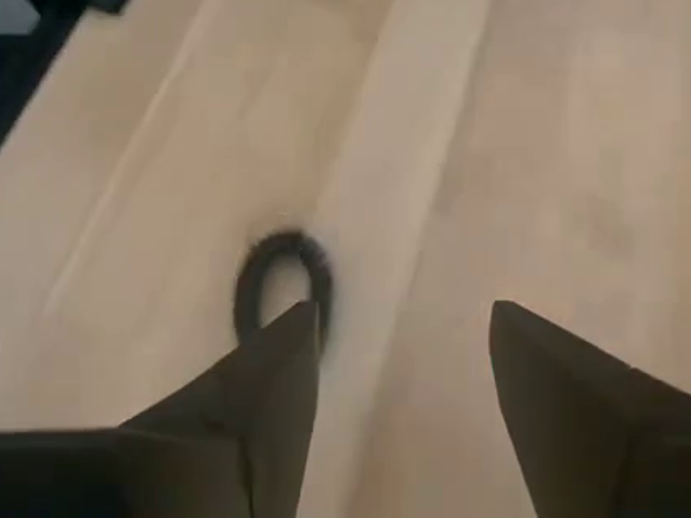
Q: Along the approach axis, how far is the black spring keychain at column 284, row 246 ahead of the jaws? Report lengths in centimetres. Leave out the unit.
A: 9.8
Q: Is the gripper pointing at the black spring keychain at column 284, row 246 tightly enough, meaning within 2.9 cm?
A: No
